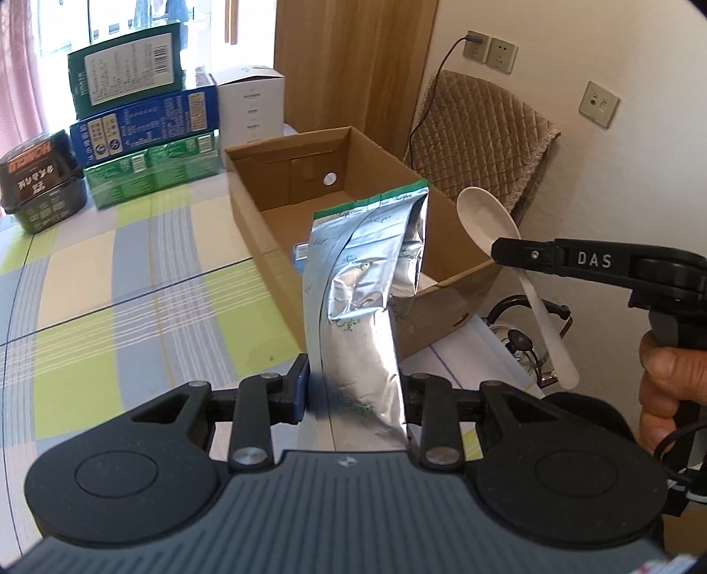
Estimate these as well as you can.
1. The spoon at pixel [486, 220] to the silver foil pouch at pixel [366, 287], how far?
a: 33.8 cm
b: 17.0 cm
b
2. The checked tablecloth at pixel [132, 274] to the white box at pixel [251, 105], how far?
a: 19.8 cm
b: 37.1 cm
b
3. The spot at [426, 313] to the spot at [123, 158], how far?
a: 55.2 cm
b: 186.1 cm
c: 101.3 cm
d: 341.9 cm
a
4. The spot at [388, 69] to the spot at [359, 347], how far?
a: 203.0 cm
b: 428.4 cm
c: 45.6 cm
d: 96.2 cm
d
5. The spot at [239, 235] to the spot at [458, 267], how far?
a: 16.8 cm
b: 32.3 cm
b
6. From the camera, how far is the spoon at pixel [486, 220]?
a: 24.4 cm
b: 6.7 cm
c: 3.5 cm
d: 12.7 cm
a
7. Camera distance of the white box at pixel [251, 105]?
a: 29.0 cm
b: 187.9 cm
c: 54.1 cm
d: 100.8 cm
c
